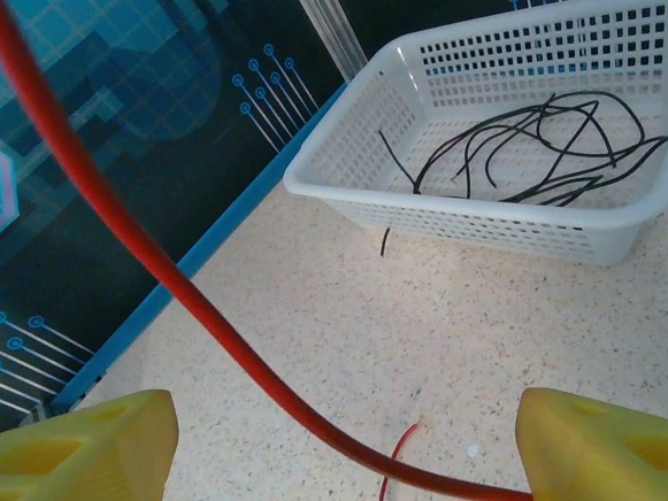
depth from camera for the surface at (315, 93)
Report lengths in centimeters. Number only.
78.6

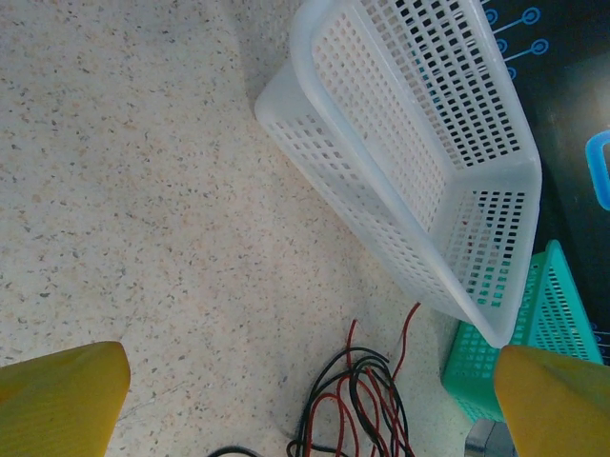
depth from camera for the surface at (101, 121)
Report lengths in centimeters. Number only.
22.4

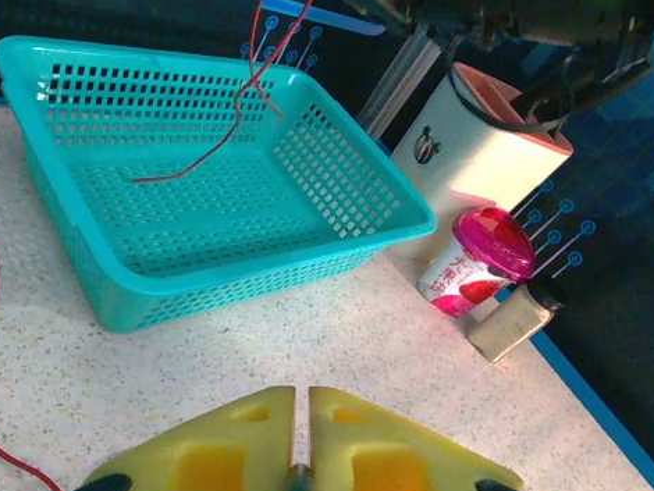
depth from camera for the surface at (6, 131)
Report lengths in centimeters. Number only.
47.3

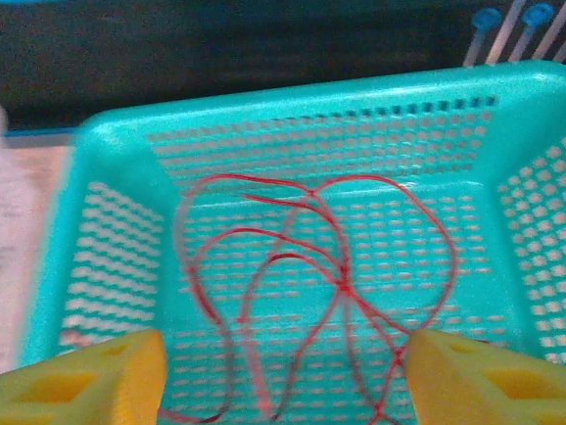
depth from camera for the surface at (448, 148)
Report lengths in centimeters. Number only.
29.9

